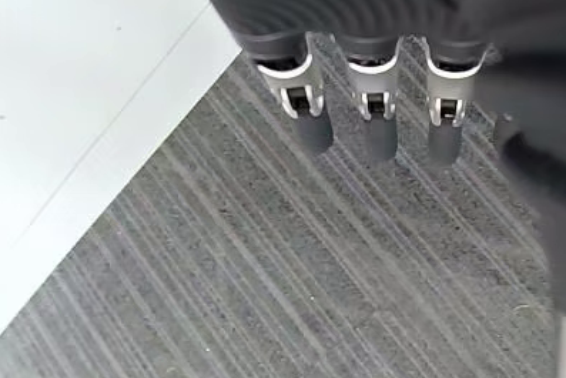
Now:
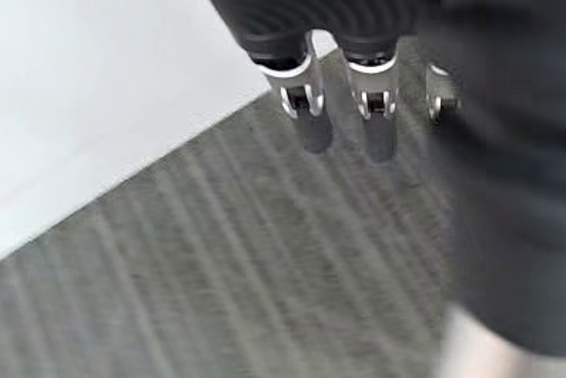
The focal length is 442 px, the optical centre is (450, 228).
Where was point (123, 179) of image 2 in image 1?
[181, 115]
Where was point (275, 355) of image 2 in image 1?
[372, 267]
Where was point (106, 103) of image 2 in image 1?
[138, 35]
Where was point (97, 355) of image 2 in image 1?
[212, 288]
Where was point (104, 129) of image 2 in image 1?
[146, 64]
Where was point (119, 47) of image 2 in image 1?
out of view
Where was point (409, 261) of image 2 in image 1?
[490, 151]
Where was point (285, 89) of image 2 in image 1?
on the gripper
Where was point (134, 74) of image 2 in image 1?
out of view
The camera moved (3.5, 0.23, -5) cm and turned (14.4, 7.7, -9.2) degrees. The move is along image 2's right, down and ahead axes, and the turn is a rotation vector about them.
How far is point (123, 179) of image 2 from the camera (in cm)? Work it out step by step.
In image 1: (181, 115)
Lens distortion: small
With the camera's turn undone = (181, 115) rotated by (-14.4, -7.7, 9.2) degrees = (122, 175)
Shift in y = 175 - 179 = -4 px, too small to triangulate
Depth by eye ≈ 71.0 cm
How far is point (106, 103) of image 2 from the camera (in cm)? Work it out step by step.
In image 1: (138, 35)
Lens distortion: small
With the camera's turn undone = (138, 35) rotated by (-14.4, -7.7, 9.2) degrees = (102, 93)
Shift in y = 93 - 103 = -10 px
Pixels from centre = 93 - 228 = -135 px
Depth = (focal length * move down - pixels from centre * move ahead) / shift = (442 * 0.23 - (-135) * (-5)) / (-10) = (101.66 - 675) / (-10) = -573.34 / (-10) = 57.3 cm
